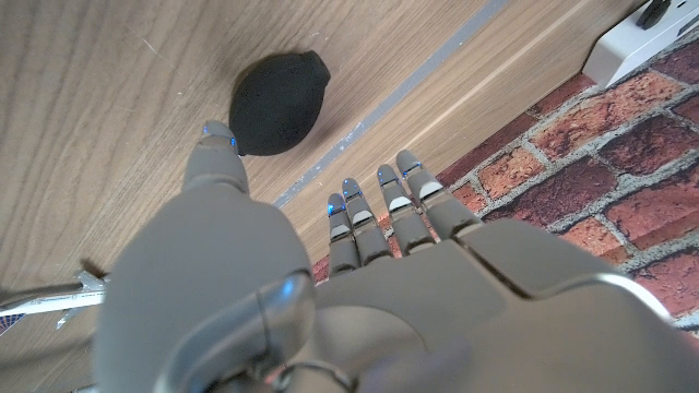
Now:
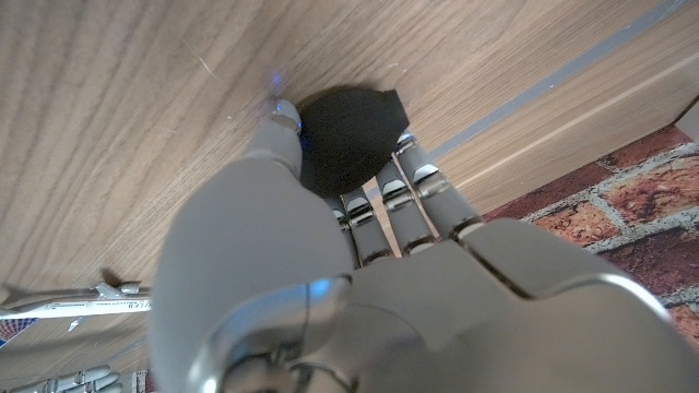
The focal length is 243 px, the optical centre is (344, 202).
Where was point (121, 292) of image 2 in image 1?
[104, 282]
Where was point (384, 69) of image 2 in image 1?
[308, 38]
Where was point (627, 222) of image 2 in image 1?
[550, 158]
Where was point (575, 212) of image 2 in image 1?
[510, 157]
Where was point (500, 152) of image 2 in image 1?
[435, 109]
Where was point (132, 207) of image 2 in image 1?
[103, 190]
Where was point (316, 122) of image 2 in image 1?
[253, 87]
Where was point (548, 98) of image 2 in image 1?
[462, 55]
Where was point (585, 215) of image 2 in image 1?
[519, 159]
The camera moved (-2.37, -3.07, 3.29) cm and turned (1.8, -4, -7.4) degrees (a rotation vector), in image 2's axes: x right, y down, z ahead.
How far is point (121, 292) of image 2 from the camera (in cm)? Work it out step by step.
Match in image 1: (104, 282)
Lens distortion: small, but non-square pixels can throw off triangulation
Depth ≈ 26.1 cm
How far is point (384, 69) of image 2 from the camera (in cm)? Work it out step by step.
Match in image 1: (308, 38)
Lens distortion: small, but non-square pixels can throw off triangulation
Depth ≈ 14.6 cm
